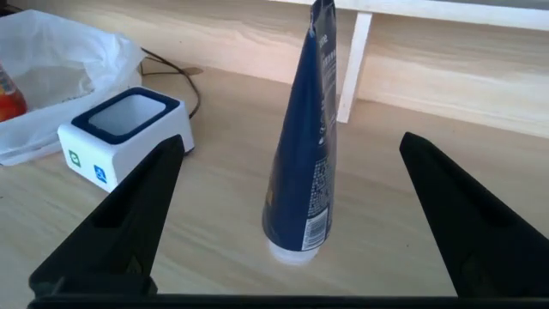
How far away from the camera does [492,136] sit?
0.418 metres

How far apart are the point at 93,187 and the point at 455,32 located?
0.502 meters

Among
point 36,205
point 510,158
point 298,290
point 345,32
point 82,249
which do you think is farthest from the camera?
point 345,32

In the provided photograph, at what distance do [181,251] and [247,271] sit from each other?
6.2 centimetres

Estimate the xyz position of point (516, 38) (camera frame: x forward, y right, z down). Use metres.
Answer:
(0.368, 0.318, -0.155)

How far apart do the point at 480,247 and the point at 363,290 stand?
0.565 ft

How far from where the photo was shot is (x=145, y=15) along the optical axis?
0.620 metres

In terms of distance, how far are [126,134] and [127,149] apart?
19 mm

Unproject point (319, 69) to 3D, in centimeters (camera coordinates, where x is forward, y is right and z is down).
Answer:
(12.3, 2.1, -3.8)

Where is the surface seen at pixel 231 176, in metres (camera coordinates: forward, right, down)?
(0.332, -0.048, 0.023)

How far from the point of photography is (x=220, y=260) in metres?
0.245

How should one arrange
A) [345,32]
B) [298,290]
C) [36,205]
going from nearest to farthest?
[298,290]
[36,205]
[345,32]

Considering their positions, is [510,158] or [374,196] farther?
[510,158]

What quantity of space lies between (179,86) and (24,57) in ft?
0.805

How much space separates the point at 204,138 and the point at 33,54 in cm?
35.0

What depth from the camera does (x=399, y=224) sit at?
281 mm

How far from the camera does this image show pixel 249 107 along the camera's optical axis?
0.470m

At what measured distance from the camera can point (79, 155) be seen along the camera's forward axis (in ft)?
0.978

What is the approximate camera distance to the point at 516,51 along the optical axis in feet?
1.227

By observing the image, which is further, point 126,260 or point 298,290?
point 298,290

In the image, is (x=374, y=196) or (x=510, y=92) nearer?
(x=374, y=196)

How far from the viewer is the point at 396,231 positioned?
0.901ft

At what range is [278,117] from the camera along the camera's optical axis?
447 millimetres
